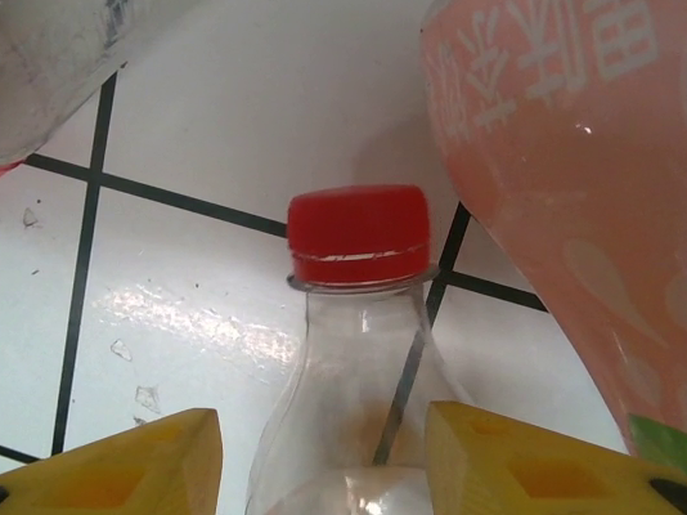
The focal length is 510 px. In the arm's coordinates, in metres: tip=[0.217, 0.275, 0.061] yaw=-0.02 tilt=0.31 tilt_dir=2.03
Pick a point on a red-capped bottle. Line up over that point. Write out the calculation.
Red-capped bottle: pixel (358, 233)
Going straight down, the gripper lands at: (345, 333)
Offset right in the image ≈ 0.006 m
Offset up in the image ≈ 0.035 m
Image right, in the arm's axes = (cos(yaw), sin(yaw)) = (cos(-0.02), sin(-0.02)) = (1.000, -0.020)
Image up, in the arm's axes = (-sin(yaw), cos(yaw)) = (0.020, 1.000)
Move = offset right · image right + offset up · image up = 0.006 · (1.000, -0.020) + 0.035 · (0.020, 1.000) = (0.007, 0.035) m
Goal = tip + move = (0.217, 0.275) + (0.007, 0.035) = (0.224, 0.310) m
Length of the move = √(0.007² + 0.035²) = 0.036 m
Lined up before the move (within 0.02 m)? 0.036 ≥ 0.02, so no
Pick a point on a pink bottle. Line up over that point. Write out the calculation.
Pink bottle: pixel (580, 188)
Going straight down, the gripper lands at: (345, 333)
Offset right in the image ≈ 0.039 m
Offset up in the image ≈ 0.045 m
Image right, in the arm's axes = (cos(yaw), sin(yaw)) = (cos(-0.02), sin(-0.02)) = (1.000, -0.020)
Image up, in the arm's axes = (-sin(yaw), cos(yaw)) = (0.020, 1.000)
Move = offset right · image right + offset up · image up = 0.039 · (1.000, -0.020) + 0.045 · (0.020, 1.000) = (0.040, 0.044) m
Goal = tip + move = (0.217, 0.275) + (0.040, 0.044) = (0.257, 0.319) m
Length of the move = √(0.040² + 0.044²) = 0.059 m
Lined up before the move (within 0.02 m)? 0.059 ≥ 0.02, so no
